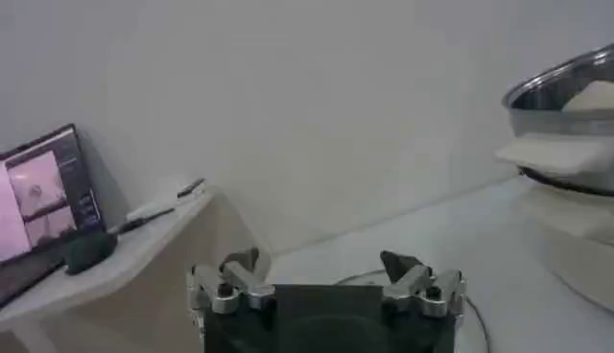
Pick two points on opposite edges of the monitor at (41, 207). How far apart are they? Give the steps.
Physical size ≈ 22.7 cm
Edge pixels: (22, 146), (52, 242)
Size in pixels = √((52 − 22)² + (242 − 146)²) = 101 px
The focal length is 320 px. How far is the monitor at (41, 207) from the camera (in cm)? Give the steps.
Depth = focal length × physical size ÷ size in pixels = 320 × 22.7 ÷ 101 = 71.9 cm
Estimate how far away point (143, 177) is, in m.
0.719
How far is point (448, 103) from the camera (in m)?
0.607
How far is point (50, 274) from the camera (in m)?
0.526
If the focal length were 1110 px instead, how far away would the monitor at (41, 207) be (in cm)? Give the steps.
Depth = focal length × physical size ÷ size in pixels = 1110 × 22.7 ÷ 101 = 249.5 cm
